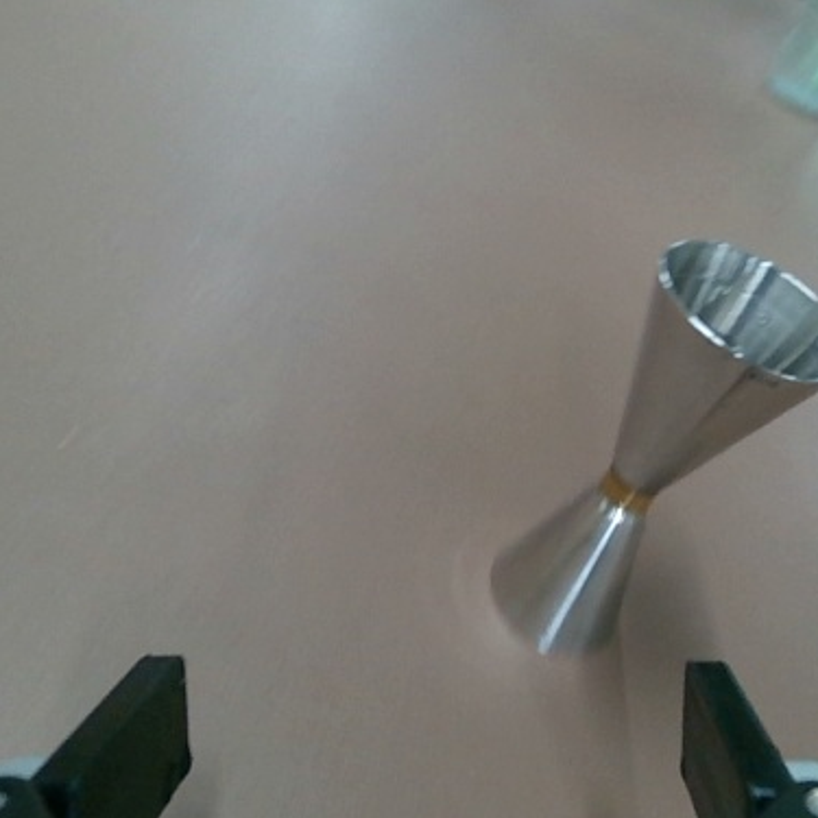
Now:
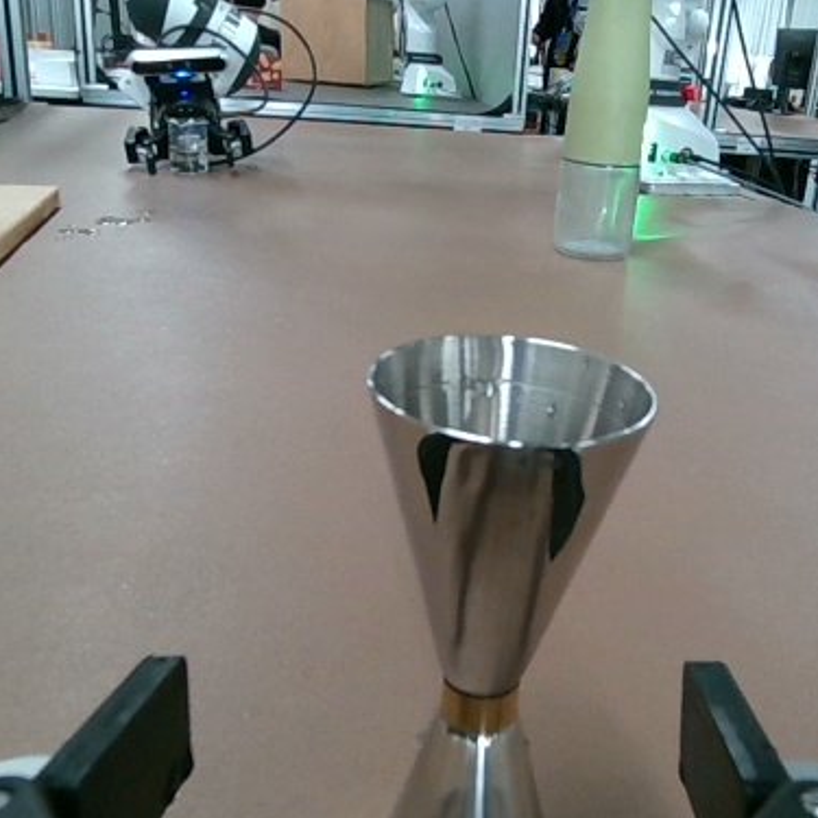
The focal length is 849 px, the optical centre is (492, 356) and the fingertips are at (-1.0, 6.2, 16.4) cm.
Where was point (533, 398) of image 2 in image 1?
[764, 315]
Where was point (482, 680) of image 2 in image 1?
[638, 478]
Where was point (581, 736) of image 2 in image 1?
[668, 542]
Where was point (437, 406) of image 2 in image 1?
[692, 290]
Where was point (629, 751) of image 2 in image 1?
[690, 572]
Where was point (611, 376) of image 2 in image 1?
out of view
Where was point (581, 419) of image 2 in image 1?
[789, 348]
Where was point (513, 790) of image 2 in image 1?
[621, 556]
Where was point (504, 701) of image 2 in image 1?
[644, 498]
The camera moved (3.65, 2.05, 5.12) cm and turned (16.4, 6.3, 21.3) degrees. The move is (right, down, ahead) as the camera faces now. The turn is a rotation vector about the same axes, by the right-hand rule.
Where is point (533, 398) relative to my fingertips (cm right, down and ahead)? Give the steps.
In image 1: (764, 315)
Lens distortion: small
With the camera's turn undone = (764, 315) rotated by (-16.4, -6.3, -21.3) degrees = (680, 475)
Parallax in x = 680 - 533 = 147 px
Pixels from centre = 680 - 492 = 188 px
Depth = (focal length * move right - pixels from centre * move ahead) / parallax = (849 * 3.65 - 188 * 5.12) / 147 = (3098.85 - 962.56) / 147 = 2136.29 / 147 = 14.5 cm
Right of the camera = (x - centre x) * depth / focal length = (533 - 492) * 14.5 / 849 = 0.7 cm
Down from the camera = (y - centre y) * depth / focal length = (398 - 356) * 14.5 / 849 = 0.7 cm
Offset = (right, down, depth) - fingertips = (0.7, 0.7, 14.5) - (-1.0, 6.2, 16.4) = (1.7, -5.5, -1.9) cm
Between the fingers? no
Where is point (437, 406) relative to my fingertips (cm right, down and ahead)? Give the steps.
In image 1: (692, 290)
Lens distortion: small
With the camera's turn undone = (692, 290) rotated by (-16.4, -6.3, -21.3) degrees = (606, 478)
Parallax in x = 606 - 437 = 169 px
Pixels from centre = 606 - 492 = 114 px
Depth = (focal length * move right - pixels from centre * move ahead) / parallax = (849 * 3.65 - 114 * 5.12) / 169 = (3098.85 - 583.68) / 169 = 2515.17 / 169 = 14.9 cm
Right of the camera = (x - centre x) * depth / focal length = (437 - 492) * 14.9 / 849 = -1.0 cm
Down from the camera = (y - centre y) * depth / focal length = (406 - 356) * 14.9 / 849 = 0.9 cm
Offset = (right, down, depth) - fingertips = (-1.0, 0.9, 14.9) - (-1.0, 6.2, 16.4) = (0.0, -5.3, -1.5) cm
Between the fingers? no
